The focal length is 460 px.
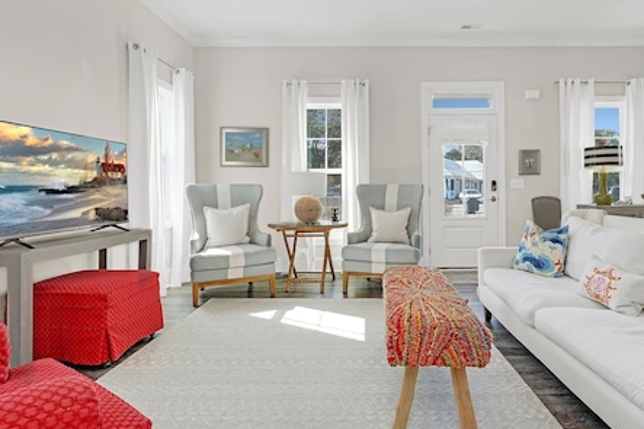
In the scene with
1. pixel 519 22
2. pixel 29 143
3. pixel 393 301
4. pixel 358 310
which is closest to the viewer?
pixel 393 301

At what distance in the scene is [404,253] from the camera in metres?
4.39

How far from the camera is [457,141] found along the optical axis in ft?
18.4

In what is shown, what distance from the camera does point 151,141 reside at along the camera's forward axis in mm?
4495

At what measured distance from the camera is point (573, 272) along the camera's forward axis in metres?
3.06

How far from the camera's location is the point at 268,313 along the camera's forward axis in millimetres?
3965

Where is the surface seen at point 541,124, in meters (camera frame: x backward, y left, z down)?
(-5.48, -2.77, -1.14)

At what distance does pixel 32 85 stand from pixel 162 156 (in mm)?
1719

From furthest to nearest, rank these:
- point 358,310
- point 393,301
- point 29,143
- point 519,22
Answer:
point 519,22, point 358,310, point 29,143, point 393,301

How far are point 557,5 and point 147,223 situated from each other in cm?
455

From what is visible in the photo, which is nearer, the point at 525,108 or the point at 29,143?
the point at 29,143

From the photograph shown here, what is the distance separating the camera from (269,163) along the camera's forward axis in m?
5.77

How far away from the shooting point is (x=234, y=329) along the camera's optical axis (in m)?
3.55

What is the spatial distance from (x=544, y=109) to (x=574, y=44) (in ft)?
3.00

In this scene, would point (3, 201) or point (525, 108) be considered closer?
point (3, 201)

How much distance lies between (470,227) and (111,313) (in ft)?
13.8

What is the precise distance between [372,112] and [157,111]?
247 cm

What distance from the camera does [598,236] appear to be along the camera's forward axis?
2803 mm

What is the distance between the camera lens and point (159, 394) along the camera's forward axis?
8.28 ft

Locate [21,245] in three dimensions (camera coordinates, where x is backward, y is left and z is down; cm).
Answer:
(-276, 166, 16)

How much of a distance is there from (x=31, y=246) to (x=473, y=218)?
4593mm

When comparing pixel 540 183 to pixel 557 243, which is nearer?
pixel 557 243

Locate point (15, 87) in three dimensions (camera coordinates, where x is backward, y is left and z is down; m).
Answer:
(-2.98, 1.87, -0.79)
